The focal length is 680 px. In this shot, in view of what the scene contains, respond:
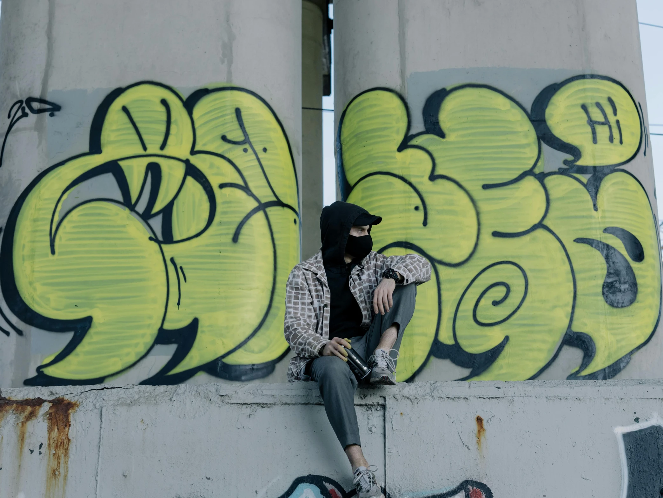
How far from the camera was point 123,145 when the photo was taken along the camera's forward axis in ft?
22.3

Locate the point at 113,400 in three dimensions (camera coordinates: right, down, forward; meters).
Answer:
(-1.30, 0.90, 4.02)

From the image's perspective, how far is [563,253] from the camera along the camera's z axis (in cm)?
680

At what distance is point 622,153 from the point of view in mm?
7084

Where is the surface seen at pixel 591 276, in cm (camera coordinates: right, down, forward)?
(257, 27, 676)

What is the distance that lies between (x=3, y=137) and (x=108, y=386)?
13.1ft

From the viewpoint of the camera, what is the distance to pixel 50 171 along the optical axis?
265 inches

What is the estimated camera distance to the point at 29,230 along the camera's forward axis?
6607 mm

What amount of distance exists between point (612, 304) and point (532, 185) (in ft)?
4.64

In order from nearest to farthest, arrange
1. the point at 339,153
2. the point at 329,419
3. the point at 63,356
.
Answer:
the point at 329,419 < the point at 63,356 < the point at 339,153

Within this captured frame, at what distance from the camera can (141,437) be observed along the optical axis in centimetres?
397

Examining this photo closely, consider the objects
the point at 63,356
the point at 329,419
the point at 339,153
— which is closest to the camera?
the point at 329,419

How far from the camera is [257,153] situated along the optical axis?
6.86 m

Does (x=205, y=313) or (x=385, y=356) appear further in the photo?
(x=205, y=313)

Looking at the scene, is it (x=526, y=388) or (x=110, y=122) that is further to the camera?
(x=110, y=122)

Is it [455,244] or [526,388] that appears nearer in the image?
[526,388]

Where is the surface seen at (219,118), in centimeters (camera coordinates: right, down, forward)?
(-114, -132, 684)

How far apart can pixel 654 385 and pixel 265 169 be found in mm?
4204

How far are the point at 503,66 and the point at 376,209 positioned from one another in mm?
2059

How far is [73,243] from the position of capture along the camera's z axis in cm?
657

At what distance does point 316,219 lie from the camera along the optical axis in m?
11.8

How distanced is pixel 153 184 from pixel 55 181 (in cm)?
97

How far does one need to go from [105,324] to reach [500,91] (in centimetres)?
463
